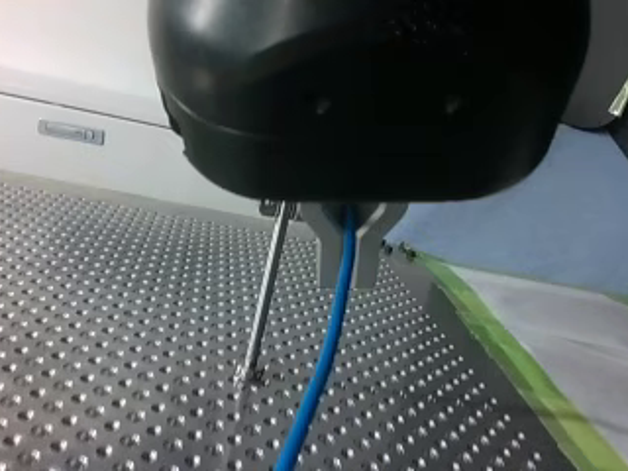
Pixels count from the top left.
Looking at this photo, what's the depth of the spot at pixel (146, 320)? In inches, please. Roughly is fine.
16 in
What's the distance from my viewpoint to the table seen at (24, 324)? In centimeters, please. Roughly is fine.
36 cm
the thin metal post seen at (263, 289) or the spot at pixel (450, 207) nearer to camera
The thin metal post seen at (263, 289)
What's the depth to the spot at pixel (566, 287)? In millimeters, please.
792 mm
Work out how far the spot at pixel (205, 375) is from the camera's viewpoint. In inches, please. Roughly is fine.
14 in
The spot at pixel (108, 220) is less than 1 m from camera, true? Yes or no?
Yes
